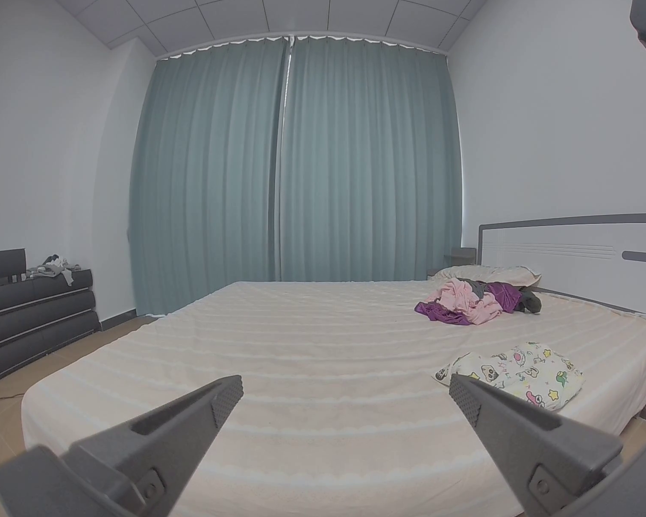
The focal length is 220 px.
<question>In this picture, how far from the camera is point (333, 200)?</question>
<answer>Approximately 6.2 ft.</answer>
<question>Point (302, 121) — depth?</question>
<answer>Approximately 6.0 ft.</answer>
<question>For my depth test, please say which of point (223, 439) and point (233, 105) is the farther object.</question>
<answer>Point (233, 105).</answer>
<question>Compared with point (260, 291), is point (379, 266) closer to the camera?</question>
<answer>No.</answer>
